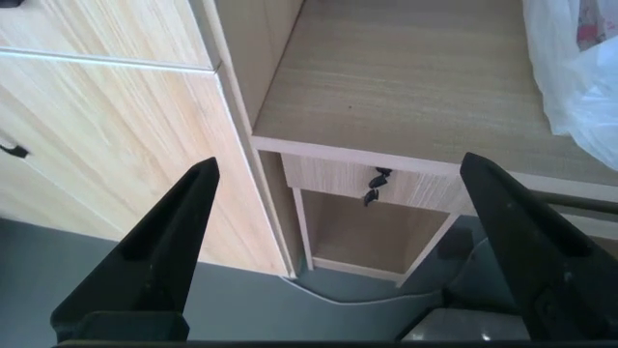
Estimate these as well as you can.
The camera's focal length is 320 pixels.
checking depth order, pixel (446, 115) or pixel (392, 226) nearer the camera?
Pixel (446, 115)

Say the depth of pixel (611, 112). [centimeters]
30.9cm

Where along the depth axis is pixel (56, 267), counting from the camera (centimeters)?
104.2cm

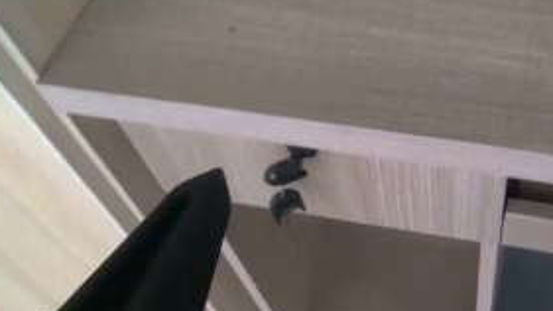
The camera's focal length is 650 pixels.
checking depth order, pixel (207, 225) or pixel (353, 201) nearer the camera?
Pixel (207, 225)

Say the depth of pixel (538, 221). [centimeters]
42.9cm

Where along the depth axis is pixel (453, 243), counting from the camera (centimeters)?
95.5cm

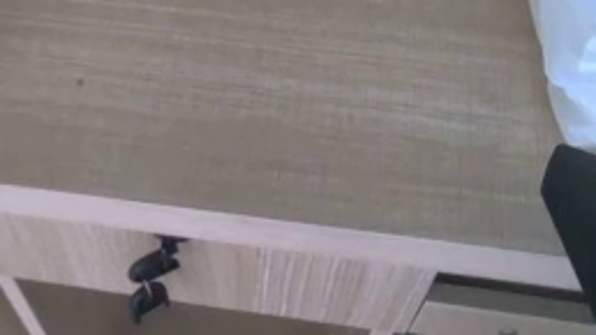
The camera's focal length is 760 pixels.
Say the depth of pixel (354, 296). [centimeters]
44.4cm

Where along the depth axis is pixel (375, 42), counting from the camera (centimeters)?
42.0cm

